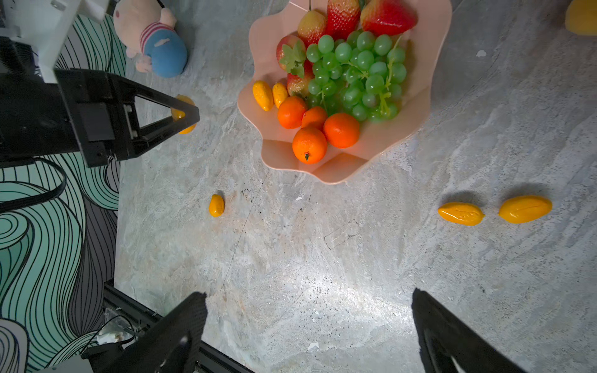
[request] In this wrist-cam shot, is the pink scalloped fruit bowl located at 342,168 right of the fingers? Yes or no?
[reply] yes
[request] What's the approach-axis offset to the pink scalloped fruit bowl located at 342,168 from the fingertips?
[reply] Looks like 0.160 m.
